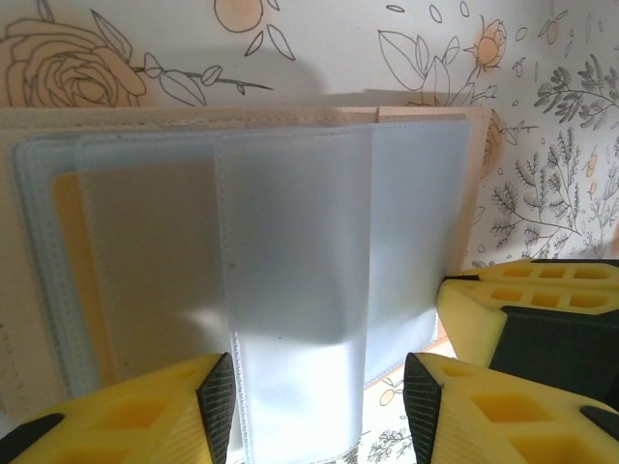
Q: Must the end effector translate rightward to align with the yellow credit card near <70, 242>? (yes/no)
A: no
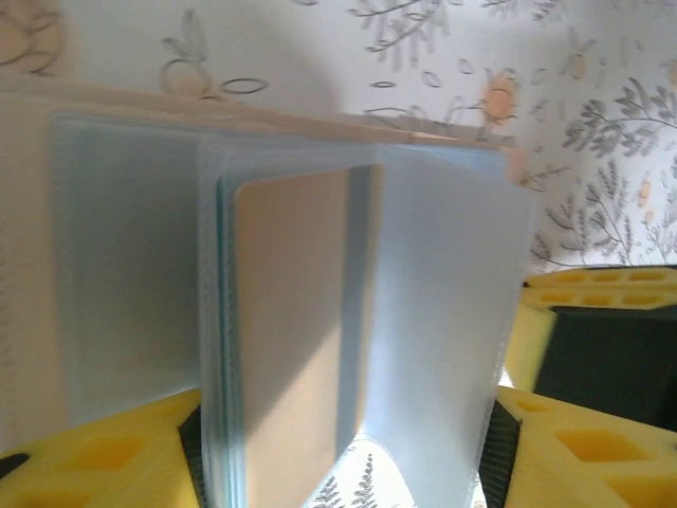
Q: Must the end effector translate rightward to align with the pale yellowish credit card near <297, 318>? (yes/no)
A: no
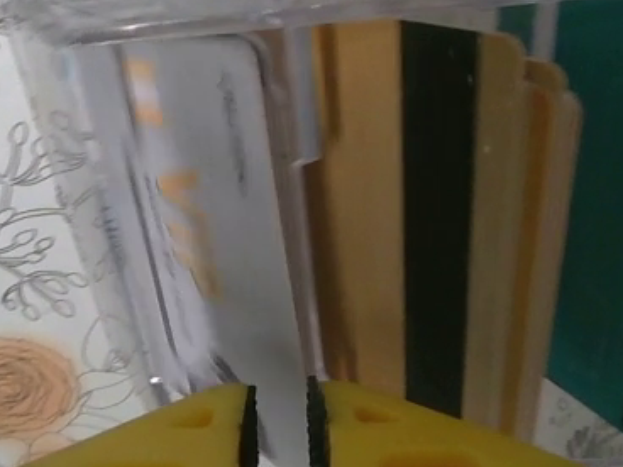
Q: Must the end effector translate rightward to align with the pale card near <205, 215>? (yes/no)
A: no
